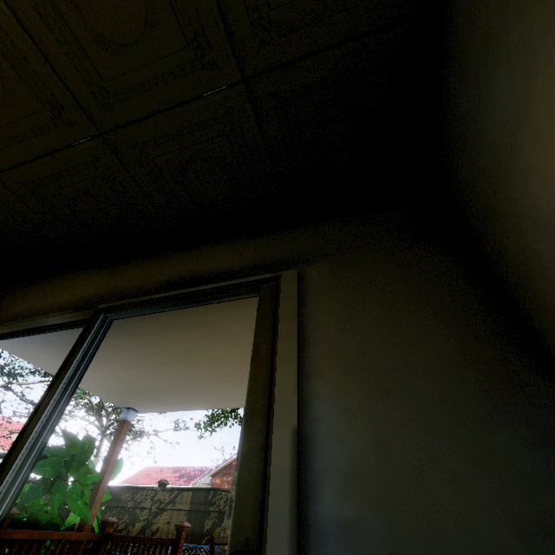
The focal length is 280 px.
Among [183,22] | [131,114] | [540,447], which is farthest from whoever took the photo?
[131,114]

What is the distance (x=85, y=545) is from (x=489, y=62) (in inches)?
224

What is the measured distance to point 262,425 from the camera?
44.6 inches

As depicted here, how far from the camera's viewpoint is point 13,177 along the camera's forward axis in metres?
2.05

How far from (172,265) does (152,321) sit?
96 cm

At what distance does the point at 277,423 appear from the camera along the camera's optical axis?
1.09 m

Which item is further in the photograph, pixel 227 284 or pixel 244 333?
pixel 244 333

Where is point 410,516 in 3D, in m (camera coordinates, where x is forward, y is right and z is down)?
(0.83, 0.40, 0.72)

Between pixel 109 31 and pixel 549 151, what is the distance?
6.46 ft

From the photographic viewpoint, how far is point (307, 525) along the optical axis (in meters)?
0.89

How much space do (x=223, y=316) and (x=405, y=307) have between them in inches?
70.3

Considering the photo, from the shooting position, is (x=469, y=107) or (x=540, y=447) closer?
(x=540, y=447)

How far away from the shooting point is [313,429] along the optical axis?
3.51ft

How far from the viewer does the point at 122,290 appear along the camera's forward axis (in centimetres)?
212

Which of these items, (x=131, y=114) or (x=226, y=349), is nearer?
(x=131, y=114)

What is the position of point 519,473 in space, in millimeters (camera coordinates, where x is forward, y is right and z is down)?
(823, 716, 583)

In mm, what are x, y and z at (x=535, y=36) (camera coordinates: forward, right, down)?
(780, 725, -676)

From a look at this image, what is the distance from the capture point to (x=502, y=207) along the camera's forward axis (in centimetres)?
108

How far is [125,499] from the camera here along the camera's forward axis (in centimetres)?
934

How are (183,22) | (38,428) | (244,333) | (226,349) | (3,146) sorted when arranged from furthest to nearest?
(226,349) → (244,333) → (3,146) → (38,428) → (183,22)

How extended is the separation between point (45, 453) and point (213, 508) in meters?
6.68

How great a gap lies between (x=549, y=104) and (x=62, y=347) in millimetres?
4382

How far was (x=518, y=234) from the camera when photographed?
3.33 ft
